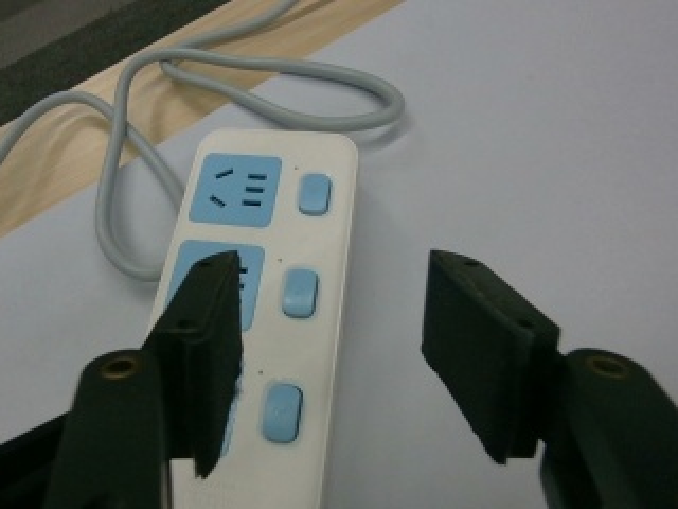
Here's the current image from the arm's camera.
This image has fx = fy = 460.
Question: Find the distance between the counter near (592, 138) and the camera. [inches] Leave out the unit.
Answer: 9.2

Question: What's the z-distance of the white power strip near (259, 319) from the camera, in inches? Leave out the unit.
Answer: 6.5

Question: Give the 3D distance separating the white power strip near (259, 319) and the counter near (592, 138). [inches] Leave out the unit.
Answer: 7.3

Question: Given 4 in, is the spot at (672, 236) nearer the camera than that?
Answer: No

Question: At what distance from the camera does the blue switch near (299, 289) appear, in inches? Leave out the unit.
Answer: 6.6

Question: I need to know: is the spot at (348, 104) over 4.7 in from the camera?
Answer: Yes

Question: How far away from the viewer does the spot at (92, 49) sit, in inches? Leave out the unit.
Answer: 46.8

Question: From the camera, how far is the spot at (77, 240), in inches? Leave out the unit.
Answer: 8.3

